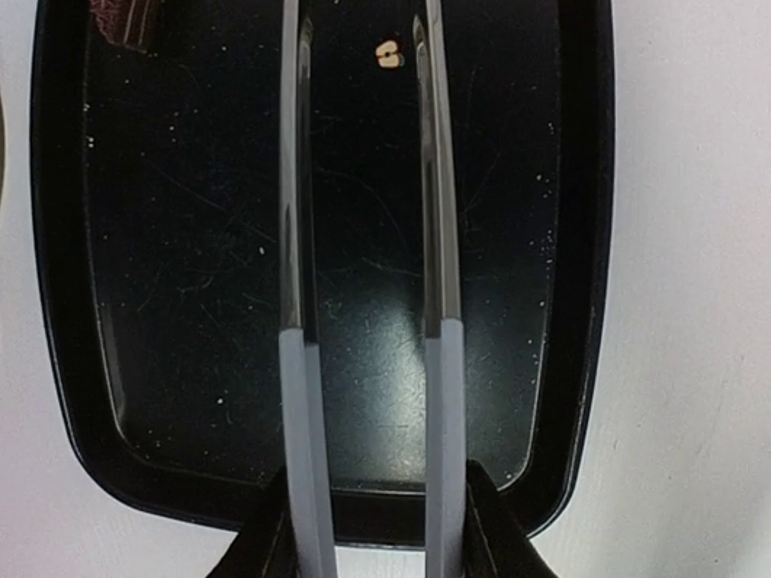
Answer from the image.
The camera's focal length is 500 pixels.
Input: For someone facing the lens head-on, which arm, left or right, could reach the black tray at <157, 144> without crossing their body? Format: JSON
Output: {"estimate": "right"}
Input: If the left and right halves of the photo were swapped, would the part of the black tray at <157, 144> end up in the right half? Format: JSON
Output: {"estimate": "yes"}
